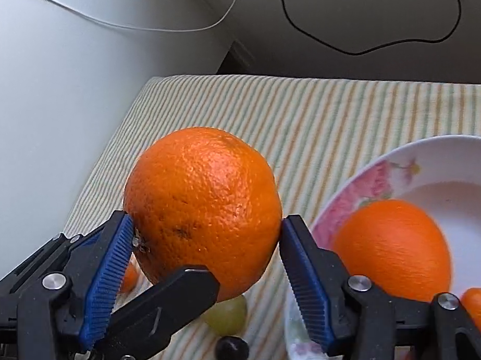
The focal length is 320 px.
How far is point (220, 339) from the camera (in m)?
0.185
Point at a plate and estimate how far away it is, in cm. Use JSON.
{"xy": [465, 194], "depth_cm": 13.8}
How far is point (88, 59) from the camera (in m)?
0.431
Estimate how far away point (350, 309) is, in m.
0.068
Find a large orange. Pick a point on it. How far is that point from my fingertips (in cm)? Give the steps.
Where the fingertips would meet: pixel (205, 228), depth ≈ 12.9 cm
Large orange: pixel (201, 196), depth ≈ 10.2 cm
Forward = object depth - fingertip depth = 10.2 - 12.9 = -2.7 cm
Right of the fingertips ≈ -0.2 cm
Down from the fingertips ≈ -1.8 cm
Distance = √(forward² + right² + down²) = √((-2.7)² + (-0.2)² + (-1.8)²) = 3.3 cm
